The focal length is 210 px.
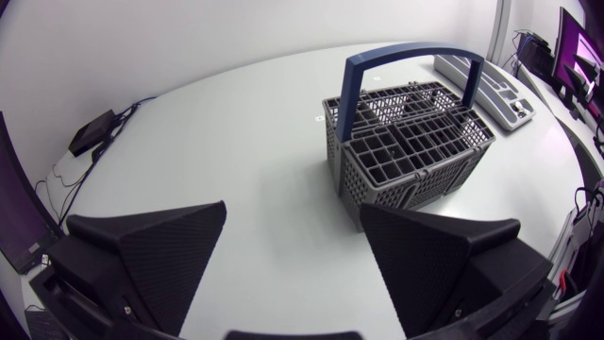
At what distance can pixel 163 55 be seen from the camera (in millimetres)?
569

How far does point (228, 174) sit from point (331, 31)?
61.8 cm

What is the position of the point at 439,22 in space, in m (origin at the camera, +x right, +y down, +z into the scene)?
(0.691, -0.623, 0.690)

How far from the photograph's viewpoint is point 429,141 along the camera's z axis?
0.679ft

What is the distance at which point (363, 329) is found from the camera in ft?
0.60

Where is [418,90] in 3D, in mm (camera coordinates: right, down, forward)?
(192, -98, 277)

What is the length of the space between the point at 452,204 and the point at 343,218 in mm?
186

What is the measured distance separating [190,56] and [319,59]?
1.421 ft

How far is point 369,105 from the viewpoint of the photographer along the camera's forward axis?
0.861 feet

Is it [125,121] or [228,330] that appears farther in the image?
[125,121]

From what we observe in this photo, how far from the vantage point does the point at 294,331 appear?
0.19 m

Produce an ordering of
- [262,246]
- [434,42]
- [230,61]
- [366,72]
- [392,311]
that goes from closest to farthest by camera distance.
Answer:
[434,42] < [392,311] < [262,246] < [366,72] < [230,61]

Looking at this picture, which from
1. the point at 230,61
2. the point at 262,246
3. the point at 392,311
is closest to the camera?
the point at 392,311

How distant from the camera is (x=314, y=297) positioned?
222 mm

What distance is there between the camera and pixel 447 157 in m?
0.20

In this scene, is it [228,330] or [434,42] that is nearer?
[434,42]

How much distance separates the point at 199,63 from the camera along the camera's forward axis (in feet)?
2.10

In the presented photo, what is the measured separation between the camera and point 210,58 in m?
0.64

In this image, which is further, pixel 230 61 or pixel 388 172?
pixel 230 61

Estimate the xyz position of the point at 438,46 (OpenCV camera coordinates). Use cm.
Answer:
(14.5, -10.7, 15.8)

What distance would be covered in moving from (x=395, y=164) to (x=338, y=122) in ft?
0.24

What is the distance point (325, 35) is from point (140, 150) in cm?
69.9

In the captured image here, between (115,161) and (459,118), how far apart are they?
77.4cm
